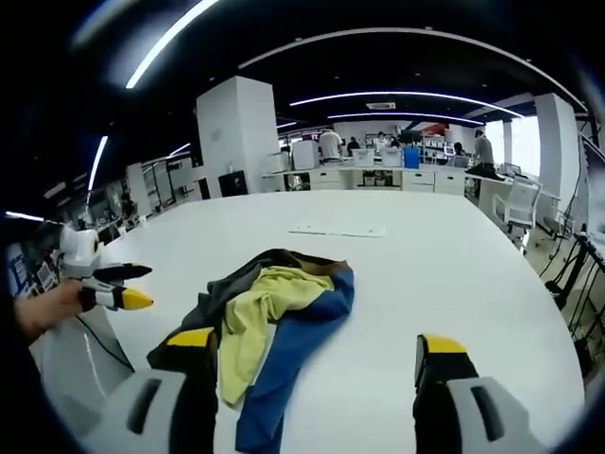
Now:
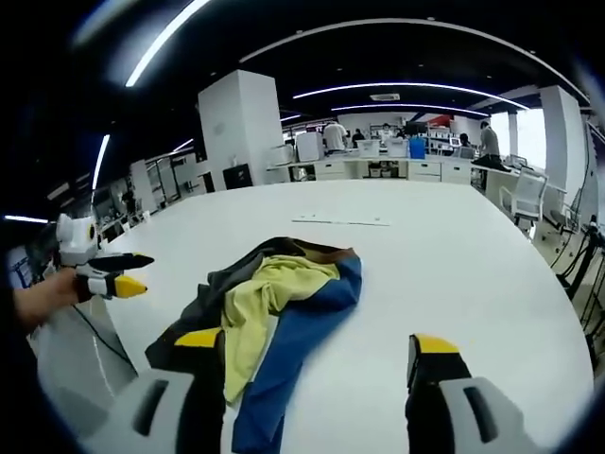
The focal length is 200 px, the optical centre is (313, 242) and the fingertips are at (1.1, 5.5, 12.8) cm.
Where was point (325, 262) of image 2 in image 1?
[321, 274]
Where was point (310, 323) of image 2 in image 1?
[307, 331]
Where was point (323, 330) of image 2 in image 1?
[319, 338]
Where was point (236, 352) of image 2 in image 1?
[238, 357]
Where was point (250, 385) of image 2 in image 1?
[252, 388]
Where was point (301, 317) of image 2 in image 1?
[298, 325]
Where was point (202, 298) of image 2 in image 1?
[203, 306]
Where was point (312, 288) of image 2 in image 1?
[308, 299]
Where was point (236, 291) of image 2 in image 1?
[237, 301]
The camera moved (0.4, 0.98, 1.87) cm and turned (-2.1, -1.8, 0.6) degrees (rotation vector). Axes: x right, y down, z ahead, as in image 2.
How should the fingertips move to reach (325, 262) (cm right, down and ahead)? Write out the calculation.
Match in image 1: (321, 274)
Lens distortion: small
Without the rotation = (321, 274) rotated by (2.1, 1.8, -0.6) degrees = (328, 266)
Parallax in y = 266 - 262 = 4 px, too small to triangulate
Estimated depth ~ 35.9 cm
Right of the camera = (x - centre x) * depth / focal length = (325 - 313) * 35.9 / 200 = 2.2 cm
Down from the camera = (y - centre y) * depth / focal length = (262 - 242) * 35.9 / 200 = 3.6 cm
From the fingertips = (right, down, depth) - fingertips = (2.2, 3.6, 35.9) - (1.1, 5.5, 12.8) = (1.1, -1.9, 23.1) cm
Between the fingers? no
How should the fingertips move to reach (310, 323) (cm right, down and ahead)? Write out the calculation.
Match in image 1: (307, 331)
Lens distortion: small
Without the rotation = (307, 331) rotated by (2.1, 1.8, -0.6) degrees = (314, 322)
Parallax in x = 314 - 310 = 4 px, too small to triangulate
Estimated depth ~ 24.6 cm
Right of the camera ~ -0.4 cm
Down from the camera ~ 10.5 cm
From the fingertips = (right, down, depth) - fingertips = (-0.4, 10.5, 24.6) - (1.1, 5.5, 12.8) = (-1.5, 5.0, 11.8) cm
Between the fingers? no
